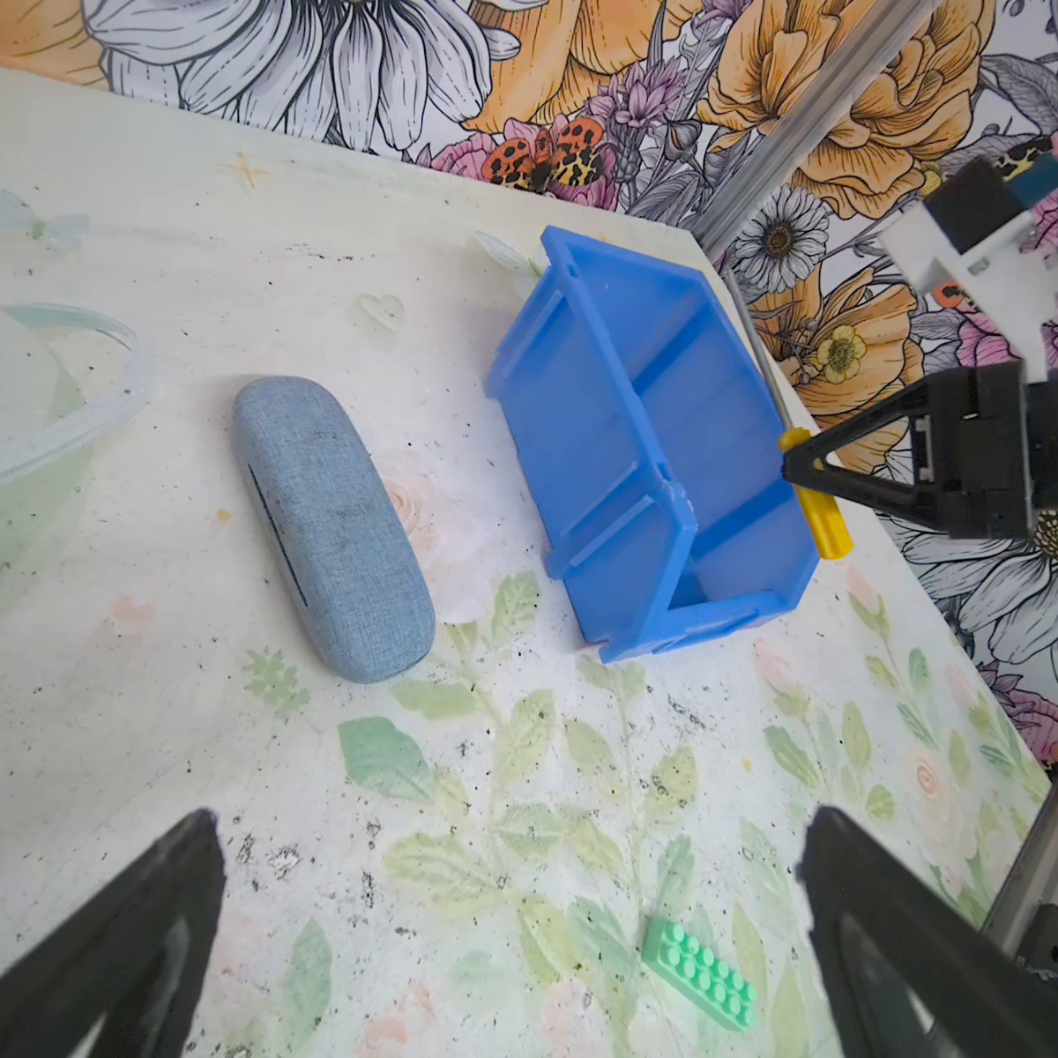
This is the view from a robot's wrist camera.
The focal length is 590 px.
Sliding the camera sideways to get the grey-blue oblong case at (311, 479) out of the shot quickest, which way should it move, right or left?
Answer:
right
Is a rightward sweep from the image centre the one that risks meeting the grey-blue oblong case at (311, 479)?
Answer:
no
